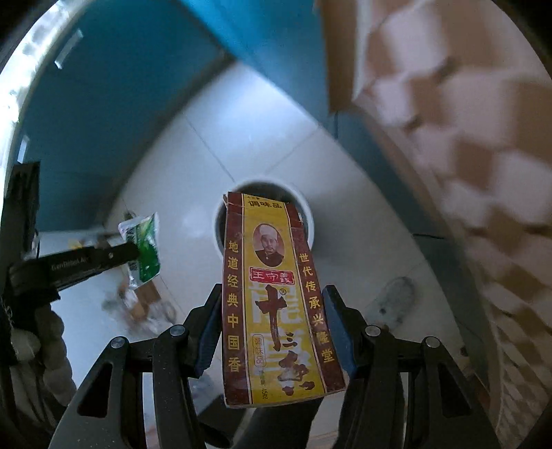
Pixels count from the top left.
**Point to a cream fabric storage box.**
Not in frame

